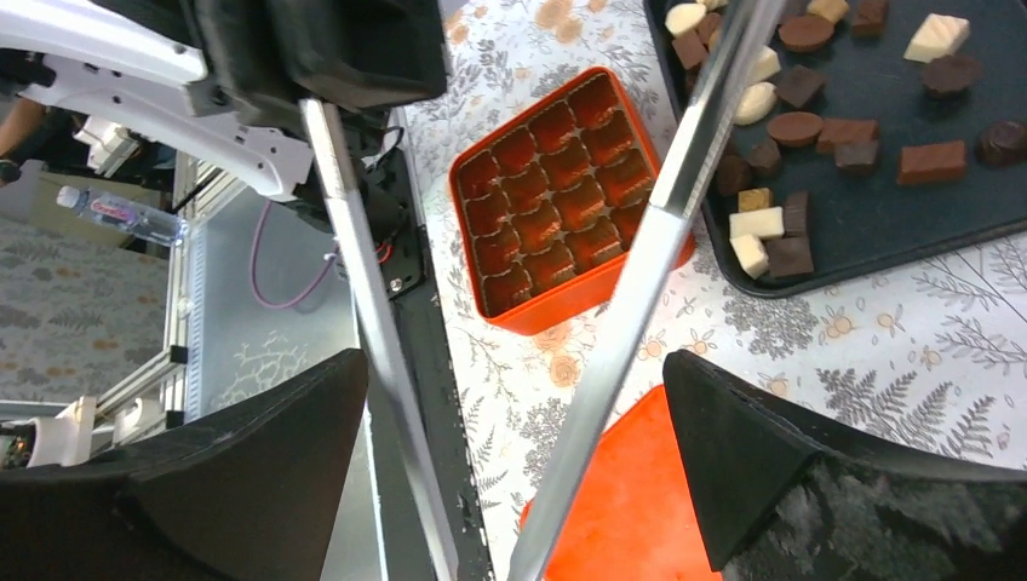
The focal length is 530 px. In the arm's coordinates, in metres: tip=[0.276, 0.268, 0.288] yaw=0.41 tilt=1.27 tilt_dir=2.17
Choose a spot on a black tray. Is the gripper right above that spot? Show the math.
Black tray: pixel (885, 224)
Going straight down, the gripper lands at: (726, 431)
Offset right in the image ≈ 0.122 m
Offset up in the image ≈ 0.130 m
Image right, in the arm's axes = (cos(yaw), sin(yaw)) = (cos(0.41), sin(0.41)) = (0.917, 0.399)
Image up, in the arm's axes = (-sin(yaw), cos(yaw)) = (-0.399, 0.917)
Move = offset right × image right + offset up × image up = 0.122 × (0.917, 0.399) + 0.130 × (-0.399, 0.917) = (0.060, 0.168) m
Target = tip + move = (0.276, 0.268) + (0.060, 0.168) = (0.336, 0.436) m
Length of the move = √(0.060² + 0.168²) = 0.178 m
Lined up (within 0.02 m)? 0.178 ≥ 0.02, so no
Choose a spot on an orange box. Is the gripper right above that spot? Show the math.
Orange box: pixel (550, 182)
Going straight down, the gripper lands at: (726, 431)
Offset right in the image ≈ -0.113 m
Offset up in the image ≈ 0.220 m
Image right, in the arm's axes = (cos(yaw), sin(yaw)) = (cos(0.41), sin(0.41)) = (0.917, 0.399)
Image up, in the arm's axes = (-sin(yaw), cos(yaw)) = (-0.399, 0.917)
Move = offset right × image right + offset up × image up = -0.113 × (0.917, 0.399) + 0.220 × (-0.399, 0.917) = (-0.191, 0.157) m
Target = tip + move = (0.276, 0.268) + (-0.191, 0.157) = (0.085, 0.425) m
Length of the move = √((-0.191)² + 0.157²) = 0.247 m
Lined up (within 0.02 m)? 0.247 ≥ 0.02, so no
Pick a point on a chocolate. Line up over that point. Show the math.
Chocolate: pixel (931, 164)
Going straight down, the gripper lands at: (726, 431)
Offset right in the image ≈ 0.153 m
Offset up in the image ≈ 0.158 m
Image right, in the arm's axes = (cos(yaw), sin(yaw)) = (cos(0.41), sin(0.41)) = (0.917, 0.399)
Image up, in the arm's axes = (-sin(yaw), cos(yaw)) = (-0.399, 0.917)
Move = offset right × image right + offset up × image up = 0.153 × (0.917, 0.399) + 0.158 × (-0.399, 0.917) = (0.077, 0.206) m
Target = tip + move = (0.276, 0.268) + (0.077, 0.206) = (0.353, 0.474) m
Length of the move = √(0.077² + 0.206²) = 0.220 m
Lined up before moving (within 0.02 m)? 0.220 ≥ 0.02, so no
